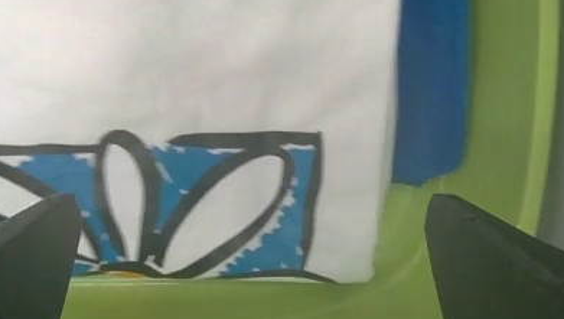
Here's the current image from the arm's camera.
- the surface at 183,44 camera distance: 28.5 centimetres
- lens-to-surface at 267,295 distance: 32.5 centimetres
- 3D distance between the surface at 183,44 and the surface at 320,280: 14.0 centimetres
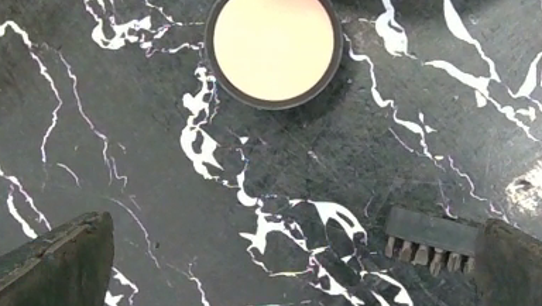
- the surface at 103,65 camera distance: 30.8 centimetres
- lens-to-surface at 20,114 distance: 32.0 centimetres
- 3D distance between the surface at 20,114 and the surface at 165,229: 9.6 centimetres
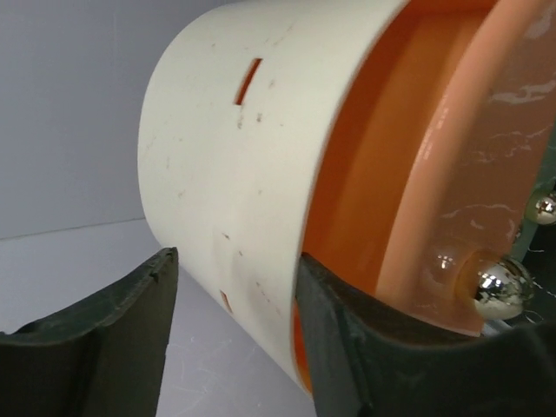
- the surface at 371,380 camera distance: 6.7 centimetres
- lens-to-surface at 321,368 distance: 10.4 centimetres
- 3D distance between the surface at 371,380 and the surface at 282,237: 7.0 centimetres
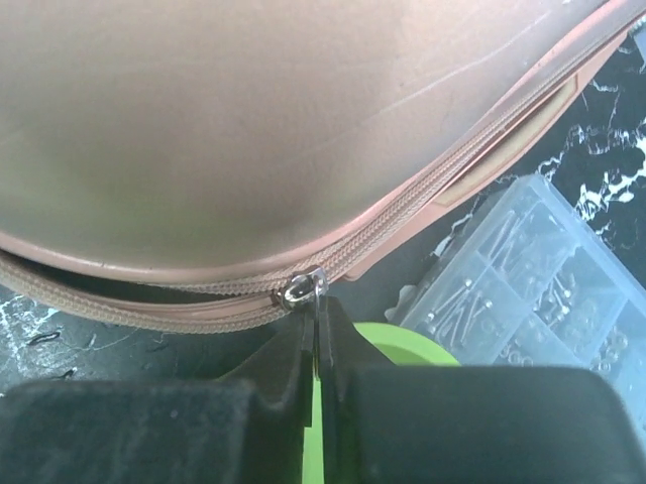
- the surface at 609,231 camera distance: 32.7 centimetres
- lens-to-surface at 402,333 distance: 18.0 centimetres
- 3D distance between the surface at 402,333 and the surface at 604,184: 24.7 centimetres
